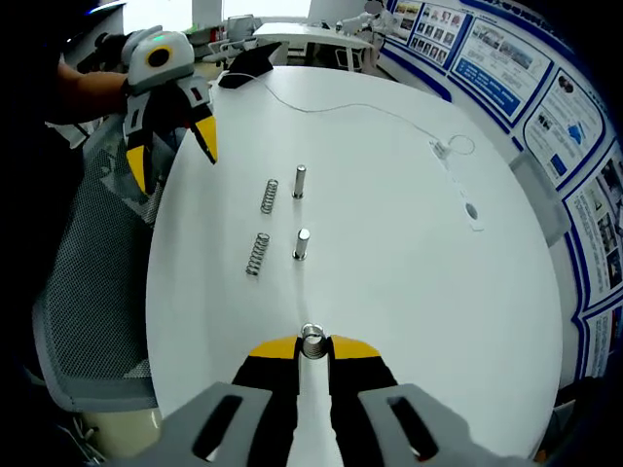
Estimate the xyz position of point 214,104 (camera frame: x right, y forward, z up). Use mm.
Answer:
(-254, 391, 346)

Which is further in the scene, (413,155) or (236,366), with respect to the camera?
(413,155)

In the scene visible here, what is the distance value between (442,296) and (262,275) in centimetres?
25.8

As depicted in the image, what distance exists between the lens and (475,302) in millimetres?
262

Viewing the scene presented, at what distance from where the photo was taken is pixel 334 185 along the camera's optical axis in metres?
0.313

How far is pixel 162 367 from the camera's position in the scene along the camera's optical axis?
0.164 m

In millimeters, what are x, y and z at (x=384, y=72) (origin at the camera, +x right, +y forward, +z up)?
(1295, 2732, 3169)

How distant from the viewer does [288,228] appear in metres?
0.270

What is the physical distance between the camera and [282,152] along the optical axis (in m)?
0.332

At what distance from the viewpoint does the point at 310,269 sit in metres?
0.250

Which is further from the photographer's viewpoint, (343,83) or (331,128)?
(343,83)

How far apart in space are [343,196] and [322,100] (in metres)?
0.323

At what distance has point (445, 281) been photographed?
0.884 ft

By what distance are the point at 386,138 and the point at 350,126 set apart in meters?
0.085

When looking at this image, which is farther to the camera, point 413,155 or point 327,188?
point 413,155

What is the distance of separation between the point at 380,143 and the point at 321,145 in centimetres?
13.3

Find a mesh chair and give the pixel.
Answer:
[97,292]

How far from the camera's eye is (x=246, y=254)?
246 millimetres
